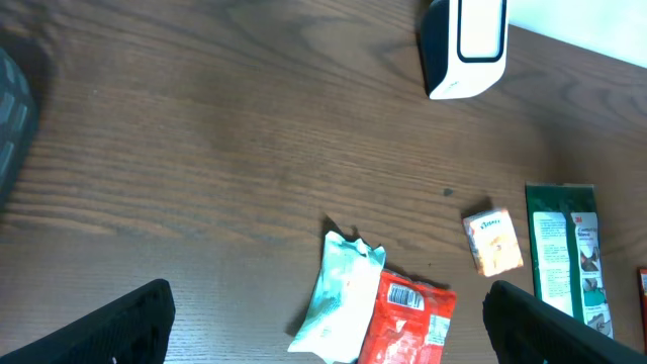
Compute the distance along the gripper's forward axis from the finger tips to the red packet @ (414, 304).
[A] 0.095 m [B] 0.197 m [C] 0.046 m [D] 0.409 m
B
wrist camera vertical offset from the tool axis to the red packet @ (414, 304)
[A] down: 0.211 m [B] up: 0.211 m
A
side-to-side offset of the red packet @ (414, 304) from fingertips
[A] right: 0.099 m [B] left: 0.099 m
A
